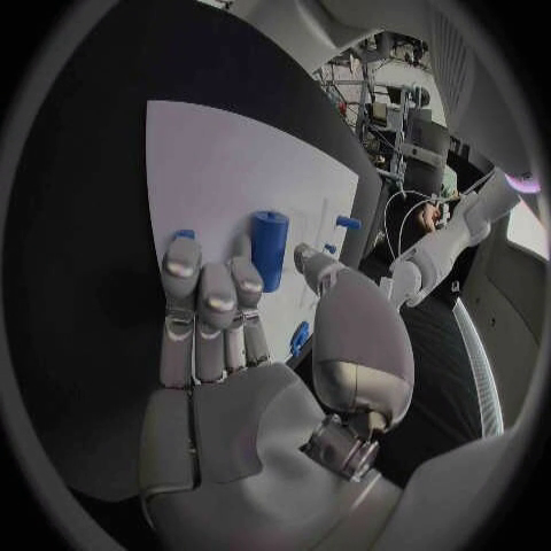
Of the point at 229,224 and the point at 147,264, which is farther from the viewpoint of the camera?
the point at 229,224

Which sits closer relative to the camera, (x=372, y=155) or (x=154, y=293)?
(x=154, y=293)

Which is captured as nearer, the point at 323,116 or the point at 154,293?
the point at 154,293

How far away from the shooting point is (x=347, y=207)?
30.4 cm

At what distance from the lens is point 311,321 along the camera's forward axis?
406 millimetres

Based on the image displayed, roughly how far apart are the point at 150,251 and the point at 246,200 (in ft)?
0.28

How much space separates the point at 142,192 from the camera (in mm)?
75

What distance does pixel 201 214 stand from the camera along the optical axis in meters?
0.11

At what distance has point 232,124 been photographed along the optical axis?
0.10 m

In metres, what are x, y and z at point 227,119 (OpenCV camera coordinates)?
(-0.033, -0.093, 0.091)

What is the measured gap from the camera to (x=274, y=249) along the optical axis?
0.13 m

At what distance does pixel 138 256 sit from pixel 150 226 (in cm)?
2.0

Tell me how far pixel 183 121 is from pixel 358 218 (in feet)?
1.55

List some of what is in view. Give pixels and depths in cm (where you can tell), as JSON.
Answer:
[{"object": "small blue bar", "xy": [184, 235]}, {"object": "blue cylinder", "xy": [269, 246], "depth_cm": 13.2}]

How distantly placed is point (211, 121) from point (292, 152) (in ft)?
0.30

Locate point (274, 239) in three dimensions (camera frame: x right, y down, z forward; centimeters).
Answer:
(0.3, -2.4, 13.0)

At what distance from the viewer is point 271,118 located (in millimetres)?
115

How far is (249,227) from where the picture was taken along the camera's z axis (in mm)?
146
